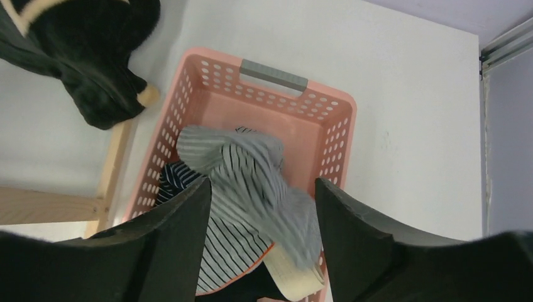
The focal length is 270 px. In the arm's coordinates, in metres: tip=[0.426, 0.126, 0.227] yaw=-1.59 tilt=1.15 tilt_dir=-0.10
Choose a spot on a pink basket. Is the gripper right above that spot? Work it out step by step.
Pink basket: pixel (217, 100)
Spot straight below the gripper: (235, 205)
Error right in the image ≈ -0.030 m
Error up in the image ≈ 0.142 m
Image right, in the arm's axes = (cos(yaw), sin(yaw)) = (cos(-1.59), sin(-1.59)) = (-0.019, -1.000)
Image up, in the arm's axes = (-sin(yaw), cos(yaw)) = (1.000, -0.019)
Move = error right · image right + error up · image up = -0.030 · (-0.019, -1.000) + 0.142 · (1.000, -0.019) = (0.143, 0.027) m
Goal = tip + move = (0.426, 0.126) + (0.143, 0.027) = (0.569, 0.153) m
Distance to move = √(0.143² + 0.027²) = 0.146 m
Lined up (within 0.02 m)? 0.146 ≥ 0.02, so no
